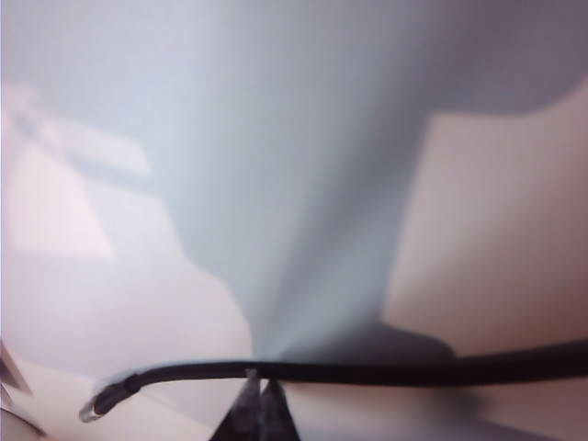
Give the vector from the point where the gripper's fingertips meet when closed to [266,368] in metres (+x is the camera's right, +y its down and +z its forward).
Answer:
(0.001, 0.001, 0.011)

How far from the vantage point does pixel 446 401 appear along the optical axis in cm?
9.2

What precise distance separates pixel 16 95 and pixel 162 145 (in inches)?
0.95

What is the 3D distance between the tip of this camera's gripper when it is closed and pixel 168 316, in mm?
27

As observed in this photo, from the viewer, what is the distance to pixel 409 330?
79mm

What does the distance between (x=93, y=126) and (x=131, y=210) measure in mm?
18

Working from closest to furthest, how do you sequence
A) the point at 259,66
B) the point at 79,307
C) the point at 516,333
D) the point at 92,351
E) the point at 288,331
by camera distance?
the point at 259,66 < the point at 516,333 < the point at 288,331 < the point at 79,307 < the point at 92,351

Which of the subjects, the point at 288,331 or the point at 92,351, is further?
the point at 92,351

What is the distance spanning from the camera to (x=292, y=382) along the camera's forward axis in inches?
4.25

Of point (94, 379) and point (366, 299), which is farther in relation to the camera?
point (94, 379)

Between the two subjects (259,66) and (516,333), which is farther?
(516,333)

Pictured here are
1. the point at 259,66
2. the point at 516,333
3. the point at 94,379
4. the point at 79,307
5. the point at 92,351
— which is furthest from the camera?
the point at 94,379

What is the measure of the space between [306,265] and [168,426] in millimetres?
132

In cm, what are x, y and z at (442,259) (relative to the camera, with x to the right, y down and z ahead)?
(2.2, 0.6, 6.4)

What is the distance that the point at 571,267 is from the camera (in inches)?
2.30

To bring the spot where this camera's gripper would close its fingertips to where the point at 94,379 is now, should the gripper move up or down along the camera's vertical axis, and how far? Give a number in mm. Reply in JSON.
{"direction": "down", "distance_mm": 22}

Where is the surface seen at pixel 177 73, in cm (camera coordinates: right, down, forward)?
(-1.6, -1.9, 5.4)

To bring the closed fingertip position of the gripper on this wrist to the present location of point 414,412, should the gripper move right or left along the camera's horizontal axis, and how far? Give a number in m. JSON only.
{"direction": "right", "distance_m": 0.036}

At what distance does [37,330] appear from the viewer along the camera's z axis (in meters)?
0.135

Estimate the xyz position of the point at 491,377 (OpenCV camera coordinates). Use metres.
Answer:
(0.037, 0.030, 0.081)

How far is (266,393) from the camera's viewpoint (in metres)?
0.086

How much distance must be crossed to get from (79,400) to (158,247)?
0.451ft

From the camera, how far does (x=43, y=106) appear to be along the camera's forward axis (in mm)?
64

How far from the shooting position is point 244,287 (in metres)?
0.084

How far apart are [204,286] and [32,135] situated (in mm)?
41

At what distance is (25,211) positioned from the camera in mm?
87
